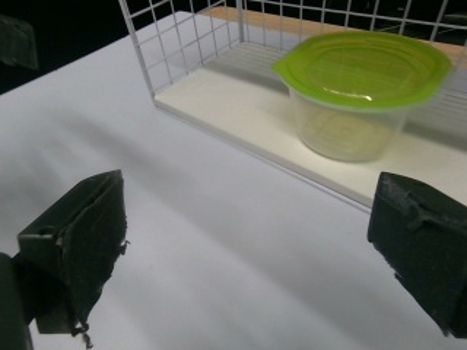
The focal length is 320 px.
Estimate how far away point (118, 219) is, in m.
0.086
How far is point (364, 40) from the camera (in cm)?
24.1
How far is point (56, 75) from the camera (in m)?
0.453
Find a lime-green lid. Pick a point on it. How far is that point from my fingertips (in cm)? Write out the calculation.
Where the fingertips would meet: pixel (240, 193), depth ≈ 11.2 cm
Lime-green lid: pixel (367, 70), depth ≈ 21.8 cm
Forward = object depth - fingertip depth = 21.8 - 11.2 = 10.6 cm
Right of the fingertips ≈ 9.6 cm
Down from the fingertips ≈ -7.8 cm
Distance = sqrt(forward^2 + right^2 + down^2) = sqrt(10.6^2 + 9.6^2 + (-7.8)^2) = 16.3 cm
